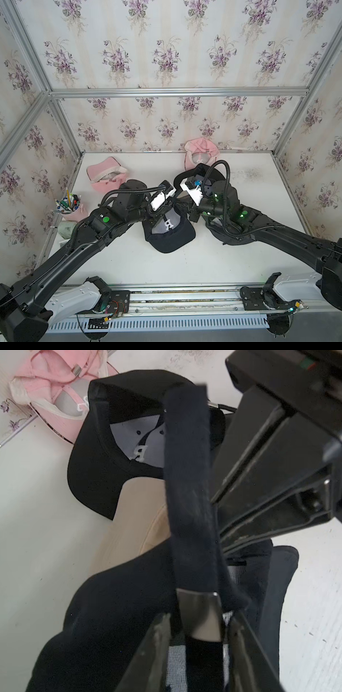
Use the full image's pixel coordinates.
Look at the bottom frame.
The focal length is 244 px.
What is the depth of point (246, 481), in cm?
9.5
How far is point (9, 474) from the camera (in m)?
0.453
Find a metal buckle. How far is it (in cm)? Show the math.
Pixel: (199, 616)
Edges: (180, 615), (221, 614)
Size in the image = sqrt((221 - 180)^2 + (615 - 614)^2) = 41 px
Physical size: about 1.4 cm
Distance = focal length * physical size / size in the image = 244 * 1.4 / 41 = 8.3 cm
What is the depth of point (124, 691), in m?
0.060
